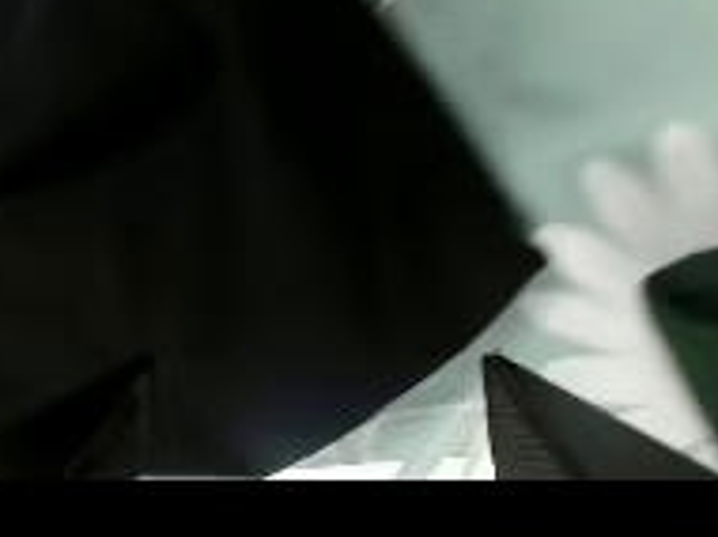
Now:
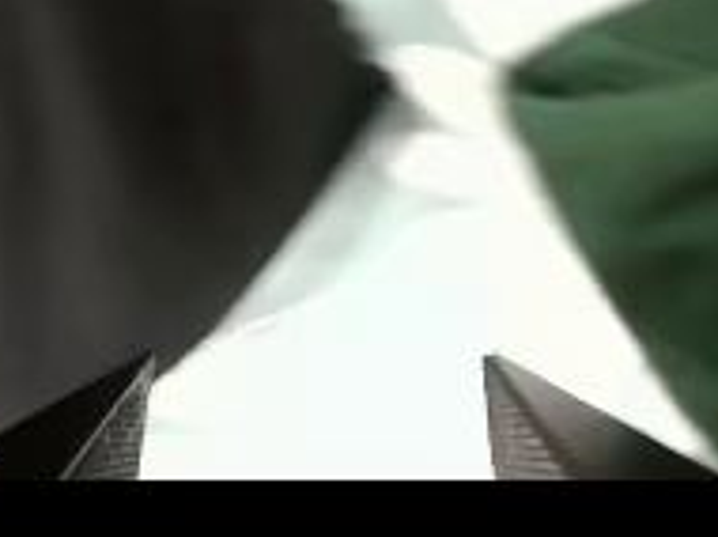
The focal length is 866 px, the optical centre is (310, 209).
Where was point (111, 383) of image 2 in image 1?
on the gripper
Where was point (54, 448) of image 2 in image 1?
on the gripper
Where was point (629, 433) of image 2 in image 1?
on the gripper
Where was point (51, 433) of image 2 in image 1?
on the gripper
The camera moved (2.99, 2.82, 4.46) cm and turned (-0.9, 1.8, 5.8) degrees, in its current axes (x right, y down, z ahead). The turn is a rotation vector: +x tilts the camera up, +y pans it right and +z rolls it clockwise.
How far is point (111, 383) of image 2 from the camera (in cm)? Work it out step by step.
Match in image 1: it moves with the camera, so can't triangulate
Estimated depth ≈ 17.4 cm
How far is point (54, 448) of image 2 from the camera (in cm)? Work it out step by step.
Match in image 1: it moves with the camera, so can't triangulate
Estimated depth ≈ 14.1 cm
